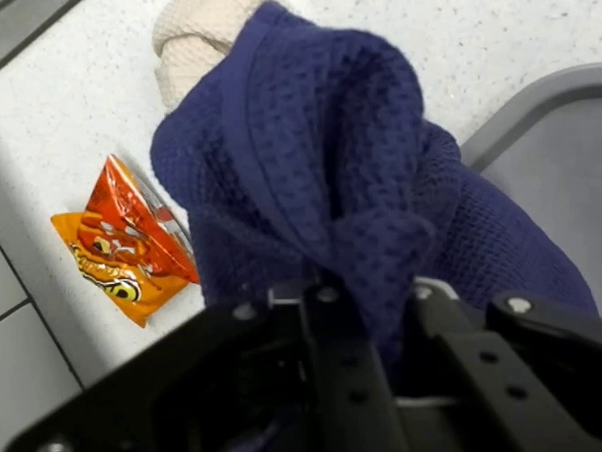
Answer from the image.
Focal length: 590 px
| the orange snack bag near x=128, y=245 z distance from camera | 44.2 centimeters |
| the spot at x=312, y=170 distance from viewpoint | 13.5 centimeters |
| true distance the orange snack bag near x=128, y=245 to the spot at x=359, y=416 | 38.3 centimeters |
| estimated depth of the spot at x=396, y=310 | 12.9 centimeters |
